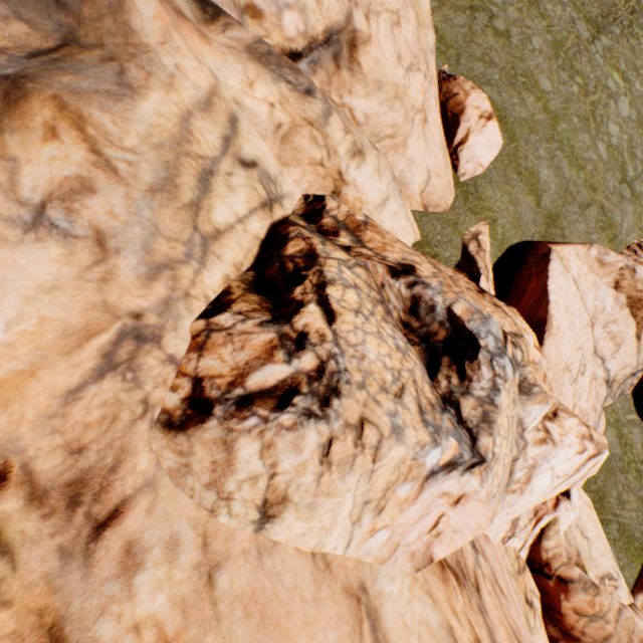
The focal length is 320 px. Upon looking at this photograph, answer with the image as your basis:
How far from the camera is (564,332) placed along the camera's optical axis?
9391 mm

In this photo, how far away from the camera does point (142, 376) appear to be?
133 inches

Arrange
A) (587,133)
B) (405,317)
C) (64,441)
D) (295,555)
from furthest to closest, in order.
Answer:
(587,133)
(405,317)
(295,555)
(64,441)

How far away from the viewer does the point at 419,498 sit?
12.4ft

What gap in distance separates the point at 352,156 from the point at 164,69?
132 inches

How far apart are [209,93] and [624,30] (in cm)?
2235

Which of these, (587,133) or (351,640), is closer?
(351,640)

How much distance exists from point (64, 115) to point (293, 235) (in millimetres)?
2988

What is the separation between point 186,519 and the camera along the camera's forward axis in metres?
3.02

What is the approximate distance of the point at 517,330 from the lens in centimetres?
689

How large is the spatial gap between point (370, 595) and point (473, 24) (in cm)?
1806

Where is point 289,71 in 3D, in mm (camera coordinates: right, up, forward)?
(-578, 4556, 5867)

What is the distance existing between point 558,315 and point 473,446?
7.16m

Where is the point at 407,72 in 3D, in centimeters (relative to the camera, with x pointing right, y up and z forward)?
(234, 677, 876)

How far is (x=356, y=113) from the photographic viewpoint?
8.16m

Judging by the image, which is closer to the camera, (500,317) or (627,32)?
(500,317)

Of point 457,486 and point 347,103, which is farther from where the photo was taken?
point 347,103

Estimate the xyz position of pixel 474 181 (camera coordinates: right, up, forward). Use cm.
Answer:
(496, 454, 1041)

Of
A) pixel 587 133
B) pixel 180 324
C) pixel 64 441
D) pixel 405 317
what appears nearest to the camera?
pixel 64 441

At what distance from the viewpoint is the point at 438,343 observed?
5039 millimetres

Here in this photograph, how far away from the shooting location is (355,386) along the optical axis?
354 centimetres

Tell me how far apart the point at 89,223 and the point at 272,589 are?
13.5 ft

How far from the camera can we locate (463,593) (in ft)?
14.5
